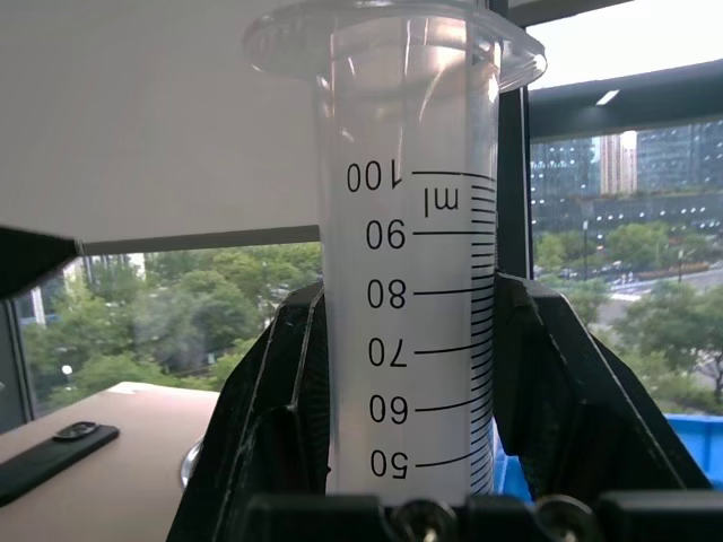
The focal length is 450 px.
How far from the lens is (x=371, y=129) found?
75 millimetres

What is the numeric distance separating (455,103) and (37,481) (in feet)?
1.83

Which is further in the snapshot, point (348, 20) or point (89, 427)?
point (89, 427)

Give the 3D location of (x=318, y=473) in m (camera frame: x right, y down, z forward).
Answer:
(-0.006, 0.034, 0.073)

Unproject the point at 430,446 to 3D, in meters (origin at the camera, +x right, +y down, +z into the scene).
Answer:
(0.014, 0.032, 0.081)

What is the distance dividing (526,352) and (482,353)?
13mm

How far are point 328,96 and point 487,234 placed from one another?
0.123 ft

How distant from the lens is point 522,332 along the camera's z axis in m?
0.07

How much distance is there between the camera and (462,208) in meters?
0.08

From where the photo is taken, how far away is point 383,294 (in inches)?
3.06

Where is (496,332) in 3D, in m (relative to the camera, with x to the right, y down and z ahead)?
(0.026, 0.012, 0.082)

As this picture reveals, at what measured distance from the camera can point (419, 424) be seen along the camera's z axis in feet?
0.26

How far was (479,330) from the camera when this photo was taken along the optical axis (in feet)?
0.26

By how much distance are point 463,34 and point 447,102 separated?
0.040 ft

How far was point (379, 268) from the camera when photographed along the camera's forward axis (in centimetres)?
7.8

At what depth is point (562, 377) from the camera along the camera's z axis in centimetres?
6.1

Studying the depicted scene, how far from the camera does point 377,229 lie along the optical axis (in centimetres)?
7.7

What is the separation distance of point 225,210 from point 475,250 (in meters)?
0.41

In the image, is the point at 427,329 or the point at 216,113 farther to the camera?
the point at 216,113

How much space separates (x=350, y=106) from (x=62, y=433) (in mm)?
620
